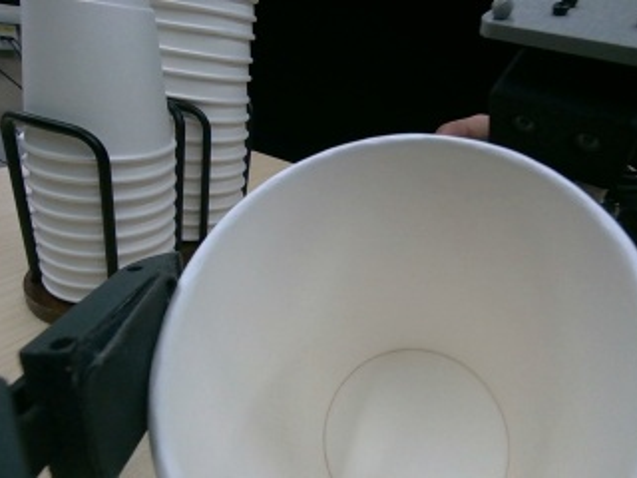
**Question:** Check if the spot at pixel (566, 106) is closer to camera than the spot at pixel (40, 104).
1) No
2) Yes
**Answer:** 2

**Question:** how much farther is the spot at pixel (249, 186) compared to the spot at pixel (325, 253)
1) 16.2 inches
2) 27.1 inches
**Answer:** 1

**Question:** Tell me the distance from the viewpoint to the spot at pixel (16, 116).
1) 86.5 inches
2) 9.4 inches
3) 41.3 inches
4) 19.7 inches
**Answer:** 2

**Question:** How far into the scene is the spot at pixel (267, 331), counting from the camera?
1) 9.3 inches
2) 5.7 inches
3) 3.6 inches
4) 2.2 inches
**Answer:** 3

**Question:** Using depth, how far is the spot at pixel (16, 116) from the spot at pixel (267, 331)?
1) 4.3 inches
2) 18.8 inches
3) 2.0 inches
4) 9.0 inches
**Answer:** 4

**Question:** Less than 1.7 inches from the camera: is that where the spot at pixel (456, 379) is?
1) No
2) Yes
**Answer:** 1

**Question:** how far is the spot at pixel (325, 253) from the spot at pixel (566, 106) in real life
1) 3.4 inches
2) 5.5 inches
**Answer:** 1

